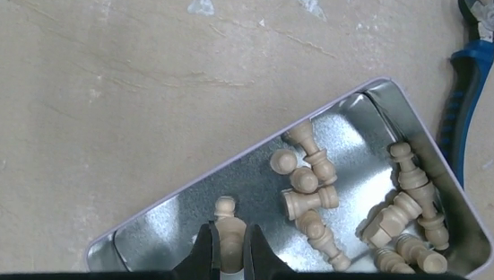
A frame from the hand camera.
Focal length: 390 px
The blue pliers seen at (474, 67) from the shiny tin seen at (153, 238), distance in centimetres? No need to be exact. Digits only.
23
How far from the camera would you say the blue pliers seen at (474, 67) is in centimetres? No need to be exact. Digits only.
24
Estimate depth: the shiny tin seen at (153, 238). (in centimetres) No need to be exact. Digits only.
25
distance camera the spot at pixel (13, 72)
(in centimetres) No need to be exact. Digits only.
25
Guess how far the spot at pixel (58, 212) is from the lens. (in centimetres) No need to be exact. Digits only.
25
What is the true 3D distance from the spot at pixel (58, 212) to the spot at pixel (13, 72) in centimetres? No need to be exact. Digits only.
10
